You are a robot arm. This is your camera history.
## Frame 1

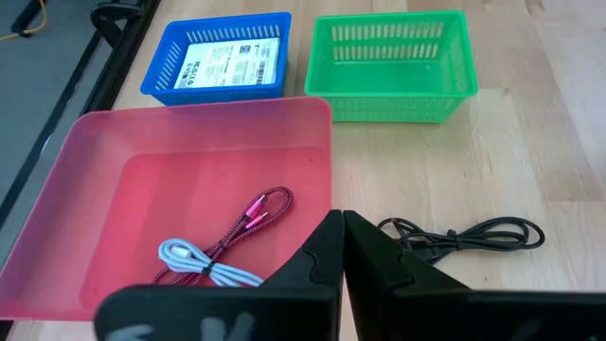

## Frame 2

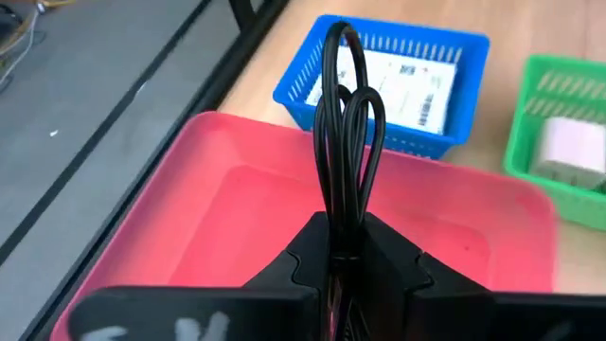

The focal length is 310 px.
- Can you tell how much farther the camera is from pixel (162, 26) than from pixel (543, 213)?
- 180.3 cm
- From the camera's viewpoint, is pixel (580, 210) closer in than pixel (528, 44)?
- Yep
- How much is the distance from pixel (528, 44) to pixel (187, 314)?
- 40.3 cm
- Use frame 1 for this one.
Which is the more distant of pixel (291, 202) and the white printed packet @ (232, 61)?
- The white printed packet @ (232, 61)
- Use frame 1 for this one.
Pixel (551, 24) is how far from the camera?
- 36.1 cm
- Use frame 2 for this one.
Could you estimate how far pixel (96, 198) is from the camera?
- 120.8 cm
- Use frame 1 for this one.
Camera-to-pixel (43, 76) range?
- 186.1 cm
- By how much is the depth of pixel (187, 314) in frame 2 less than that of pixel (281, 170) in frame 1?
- 28.2 cm
